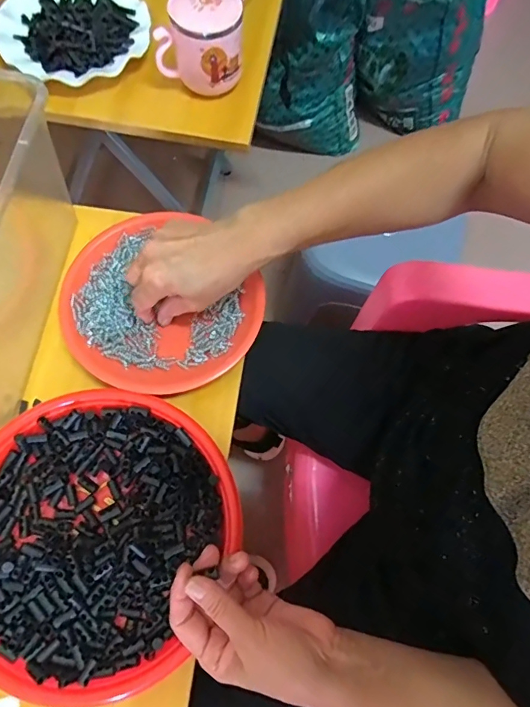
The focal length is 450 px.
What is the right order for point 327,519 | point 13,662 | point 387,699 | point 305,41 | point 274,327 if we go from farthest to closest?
point 305,41
point 327,519
point 274,327
point 13,662
point 387,699

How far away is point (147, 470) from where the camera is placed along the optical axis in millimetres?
386

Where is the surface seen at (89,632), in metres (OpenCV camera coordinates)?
(-0.139, 0.221, 0.338)

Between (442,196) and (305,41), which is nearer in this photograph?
(442,196)

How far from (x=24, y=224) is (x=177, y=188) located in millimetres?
712

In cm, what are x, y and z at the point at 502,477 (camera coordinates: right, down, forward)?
(16.1, 8.5, 30.0)

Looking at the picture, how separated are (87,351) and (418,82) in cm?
108.5

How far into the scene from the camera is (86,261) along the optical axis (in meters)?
0.465

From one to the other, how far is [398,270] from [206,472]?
30.0 centimetres

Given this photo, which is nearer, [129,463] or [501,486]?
[501,486]

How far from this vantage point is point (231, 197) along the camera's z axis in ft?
3.849

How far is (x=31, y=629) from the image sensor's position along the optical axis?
335mm

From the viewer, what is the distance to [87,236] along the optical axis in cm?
50.9

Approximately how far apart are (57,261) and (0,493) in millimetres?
244

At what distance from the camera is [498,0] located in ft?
5.765

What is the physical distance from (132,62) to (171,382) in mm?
411

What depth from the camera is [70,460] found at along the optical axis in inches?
15.30

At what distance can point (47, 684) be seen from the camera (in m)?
0.319

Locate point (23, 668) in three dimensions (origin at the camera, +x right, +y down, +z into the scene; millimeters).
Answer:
(-185, 242, 325)

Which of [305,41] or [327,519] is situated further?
[305,41]

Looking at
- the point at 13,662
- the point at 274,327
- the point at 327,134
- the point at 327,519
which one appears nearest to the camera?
the point at 13,662

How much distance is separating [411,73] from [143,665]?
1.257 meters

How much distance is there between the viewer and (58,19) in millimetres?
563
